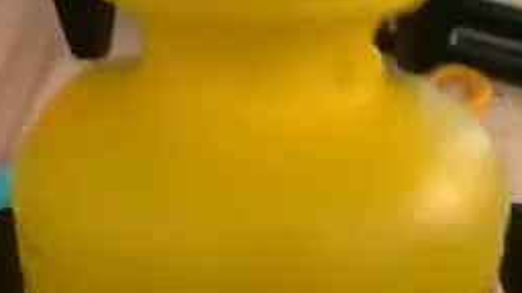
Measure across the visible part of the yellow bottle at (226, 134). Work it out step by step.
Physical size ≈ 5.8 cm
Endpoints: (31, 134), (484, 134)
Apparent size = 484 − 31 = 453 px
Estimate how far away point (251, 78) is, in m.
0.076
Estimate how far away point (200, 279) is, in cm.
7.4
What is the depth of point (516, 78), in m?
0.474
